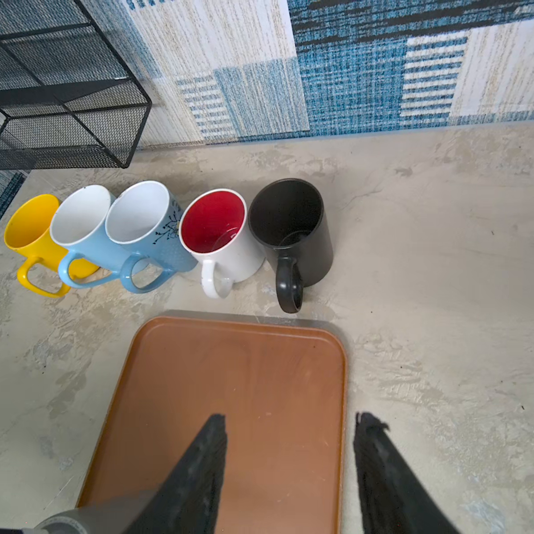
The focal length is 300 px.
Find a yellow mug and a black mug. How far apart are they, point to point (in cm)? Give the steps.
Yellow mug: pixel (18, 240), depth: about 40.3 cm
Black mug: pixel (288, 223), depth: about 37.9 cm
Gap in the image plane: about 36.3 cm
Depth gap = 40.3 - 37.9 = 2.4 cm
Total distance = sqrt(gap in the image plane^2 + depth gap^2) = sqrt(36.3^2 + 2.4^2) = 36.4 cm
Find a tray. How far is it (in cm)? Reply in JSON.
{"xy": [264, 375], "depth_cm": 33.4}
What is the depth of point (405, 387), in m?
0.300
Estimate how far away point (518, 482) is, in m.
0.252
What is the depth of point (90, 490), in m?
0.323
